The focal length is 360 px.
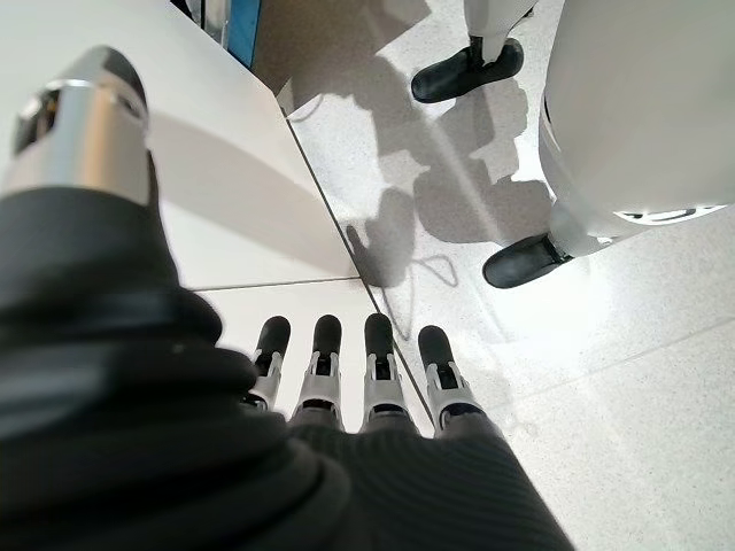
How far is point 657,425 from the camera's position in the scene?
1.659ft

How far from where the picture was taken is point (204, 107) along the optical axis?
41.3 cm

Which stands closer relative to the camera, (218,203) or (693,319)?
(218,203)

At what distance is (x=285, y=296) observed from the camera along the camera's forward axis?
0.358m

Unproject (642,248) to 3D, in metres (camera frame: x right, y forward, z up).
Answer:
(0.438, 0.540, 0.009)

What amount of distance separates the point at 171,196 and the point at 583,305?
0.571m

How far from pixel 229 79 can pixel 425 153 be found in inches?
13.20

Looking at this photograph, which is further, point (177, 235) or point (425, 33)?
point (425, 33)

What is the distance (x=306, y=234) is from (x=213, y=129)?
165 mm

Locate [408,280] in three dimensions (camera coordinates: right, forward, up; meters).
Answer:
(0.113, 0.614, -0.044)

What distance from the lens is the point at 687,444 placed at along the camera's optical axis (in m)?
0.494

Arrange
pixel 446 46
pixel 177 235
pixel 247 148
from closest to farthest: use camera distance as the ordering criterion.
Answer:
1. pixel 177 235
2. pixel 247 148
3. pixel 446 46

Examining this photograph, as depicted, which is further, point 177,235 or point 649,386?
point 649,386

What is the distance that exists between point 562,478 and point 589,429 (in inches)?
3.11

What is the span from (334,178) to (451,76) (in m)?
0.253

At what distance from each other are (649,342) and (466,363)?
0.808 ft

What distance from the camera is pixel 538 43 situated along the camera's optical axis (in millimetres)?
613

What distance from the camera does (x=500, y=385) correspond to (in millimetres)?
560

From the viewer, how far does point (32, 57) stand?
0.788 ft

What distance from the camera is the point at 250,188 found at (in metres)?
0.410

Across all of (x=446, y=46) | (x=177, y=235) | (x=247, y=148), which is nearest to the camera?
(x=177, y=235)

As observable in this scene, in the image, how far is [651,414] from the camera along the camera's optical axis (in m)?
0.509

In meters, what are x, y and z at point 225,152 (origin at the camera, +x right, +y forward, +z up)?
(-0.129, 0.401, 0.113)
